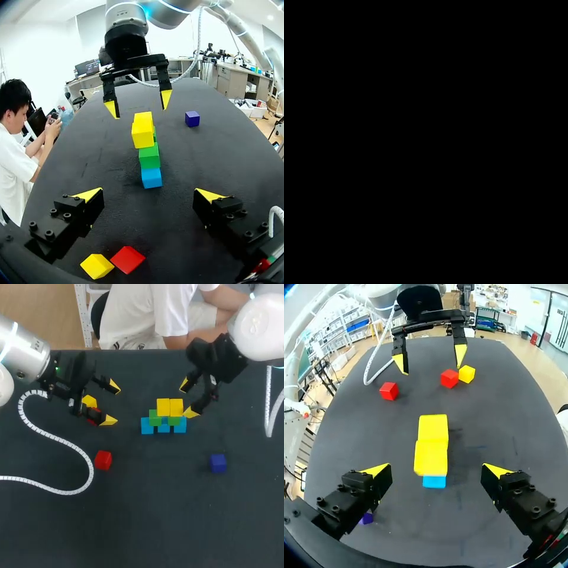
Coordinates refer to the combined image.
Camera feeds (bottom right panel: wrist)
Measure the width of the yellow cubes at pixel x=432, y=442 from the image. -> About 0.031 meters.
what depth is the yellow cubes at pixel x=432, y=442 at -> The depth is 0.119 meters.
